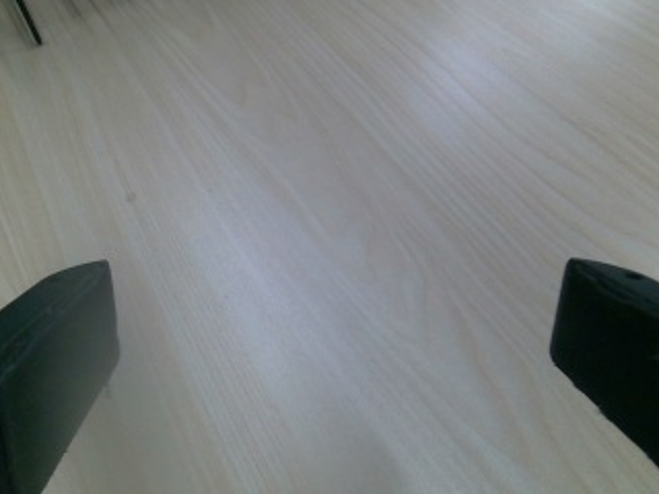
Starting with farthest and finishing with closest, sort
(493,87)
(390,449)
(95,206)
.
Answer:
1. (493,87)
2. (95,206)
3. (390,449)

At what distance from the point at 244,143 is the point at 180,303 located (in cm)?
10.6

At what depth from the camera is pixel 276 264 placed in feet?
0.723

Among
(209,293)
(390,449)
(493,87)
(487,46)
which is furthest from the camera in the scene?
(487,46)

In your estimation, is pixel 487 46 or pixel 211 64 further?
pixel 487 46

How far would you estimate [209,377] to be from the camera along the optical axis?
0.189 meters

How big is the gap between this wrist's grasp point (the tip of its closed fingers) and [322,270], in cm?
10.8

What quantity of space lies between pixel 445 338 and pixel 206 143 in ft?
0.560

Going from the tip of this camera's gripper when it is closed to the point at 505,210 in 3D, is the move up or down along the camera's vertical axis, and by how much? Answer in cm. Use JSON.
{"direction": "up", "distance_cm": 2.6}

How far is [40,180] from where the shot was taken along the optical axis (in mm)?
239

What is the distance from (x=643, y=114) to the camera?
293 mm

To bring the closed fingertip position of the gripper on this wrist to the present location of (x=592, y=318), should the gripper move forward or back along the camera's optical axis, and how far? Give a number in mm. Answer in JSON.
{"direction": "back", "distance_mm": 29}

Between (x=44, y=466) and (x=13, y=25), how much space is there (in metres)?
0.373

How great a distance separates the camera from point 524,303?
0.715 ft

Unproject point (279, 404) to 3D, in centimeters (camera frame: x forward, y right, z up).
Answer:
(18.5, -2.1, -6.6)

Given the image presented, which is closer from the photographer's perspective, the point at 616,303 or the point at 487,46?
the point at 616,303

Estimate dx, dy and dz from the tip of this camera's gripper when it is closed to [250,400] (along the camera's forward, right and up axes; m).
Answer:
(0.072, -0.033, -0.058)

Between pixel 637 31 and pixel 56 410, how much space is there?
42.0cm

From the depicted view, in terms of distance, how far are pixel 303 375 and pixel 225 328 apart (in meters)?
0.041

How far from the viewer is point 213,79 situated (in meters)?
0.291

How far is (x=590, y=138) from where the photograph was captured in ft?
0.915

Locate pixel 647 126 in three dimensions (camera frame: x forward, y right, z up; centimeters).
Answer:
(28.7, 19.2, 7.3)

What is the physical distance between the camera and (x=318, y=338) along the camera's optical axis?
0.662ft

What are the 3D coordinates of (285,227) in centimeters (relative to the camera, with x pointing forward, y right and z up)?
(23.2, -2.4, 1.0)

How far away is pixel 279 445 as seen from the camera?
0.177m

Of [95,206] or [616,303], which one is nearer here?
[616,303]

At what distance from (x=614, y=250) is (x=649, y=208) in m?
0.038
